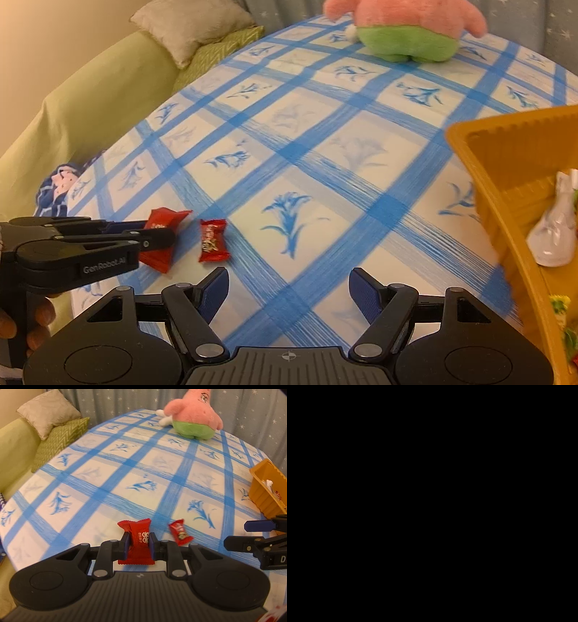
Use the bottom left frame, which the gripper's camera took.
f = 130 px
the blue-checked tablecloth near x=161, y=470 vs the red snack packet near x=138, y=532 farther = the blue-checked tablecloth
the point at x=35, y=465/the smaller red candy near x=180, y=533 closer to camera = the smaller red candy near x=180, y=533
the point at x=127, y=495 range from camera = 24 cm
